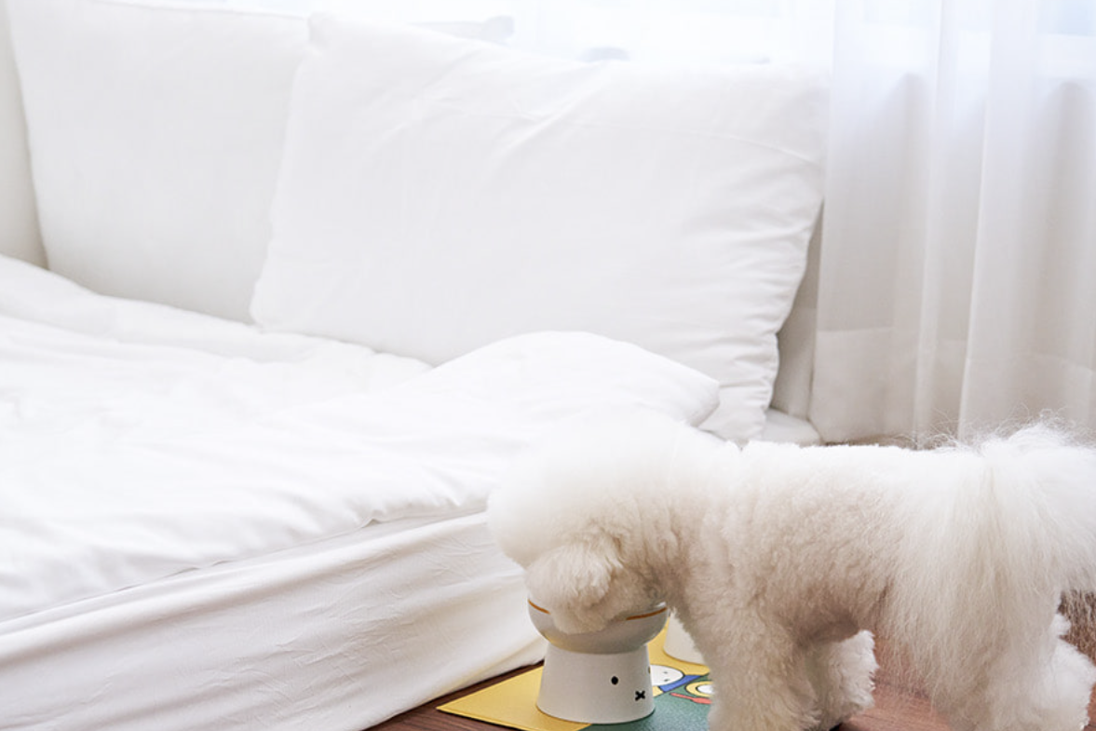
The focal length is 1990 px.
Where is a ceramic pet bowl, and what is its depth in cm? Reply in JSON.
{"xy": [599, 668], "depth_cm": 172.8}
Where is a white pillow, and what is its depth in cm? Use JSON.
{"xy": [542, 204], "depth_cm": 215.2}
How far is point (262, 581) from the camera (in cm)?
161.7
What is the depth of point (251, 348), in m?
2.270
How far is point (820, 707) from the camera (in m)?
1.714
